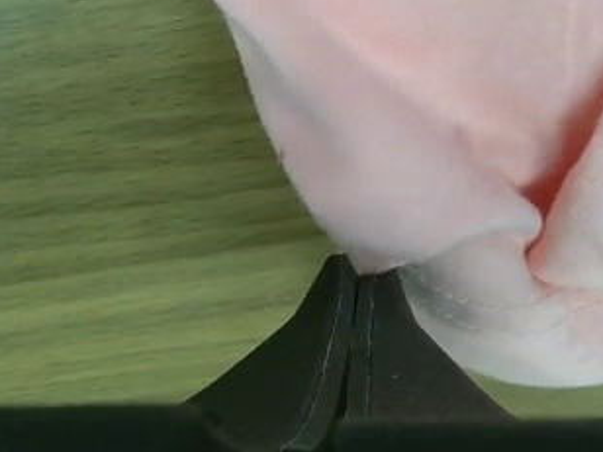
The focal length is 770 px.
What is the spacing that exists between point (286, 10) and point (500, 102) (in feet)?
0.146

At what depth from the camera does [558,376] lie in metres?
0.178

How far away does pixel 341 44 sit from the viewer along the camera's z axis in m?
0.131

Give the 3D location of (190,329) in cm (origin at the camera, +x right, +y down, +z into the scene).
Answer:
(-2.4, 2.3, 17.9)

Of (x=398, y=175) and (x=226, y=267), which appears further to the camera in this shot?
(x=226, y=267)

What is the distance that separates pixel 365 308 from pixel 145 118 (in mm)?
58

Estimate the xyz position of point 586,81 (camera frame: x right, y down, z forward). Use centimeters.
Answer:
(5.4, -2.8, 14.0)

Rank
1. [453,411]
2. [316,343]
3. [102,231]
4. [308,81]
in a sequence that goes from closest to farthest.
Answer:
[453,411]
[316,343]
[308,81]
[102,231]

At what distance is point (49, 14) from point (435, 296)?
9.3 centimetres

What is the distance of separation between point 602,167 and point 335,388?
0.085 metres

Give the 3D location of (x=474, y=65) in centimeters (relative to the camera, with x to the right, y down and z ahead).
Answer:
(3.2, -3.0, 13.8)

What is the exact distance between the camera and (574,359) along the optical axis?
175 millimetres

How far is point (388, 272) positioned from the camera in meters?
0.137

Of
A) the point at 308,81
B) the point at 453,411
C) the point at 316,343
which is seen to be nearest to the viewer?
the point at 453,411

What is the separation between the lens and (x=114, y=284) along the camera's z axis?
0.555ft

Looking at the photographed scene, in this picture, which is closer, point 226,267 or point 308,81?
point 308,81

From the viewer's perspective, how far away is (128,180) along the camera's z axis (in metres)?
0.153

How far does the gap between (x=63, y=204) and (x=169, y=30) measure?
0.142 ft

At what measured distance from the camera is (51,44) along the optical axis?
0.136m

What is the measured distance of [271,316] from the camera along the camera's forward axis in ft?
0.582

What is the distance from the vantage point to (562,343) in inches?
6.79

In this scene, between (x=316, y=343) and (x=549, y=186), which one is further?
(x=549, y=186)
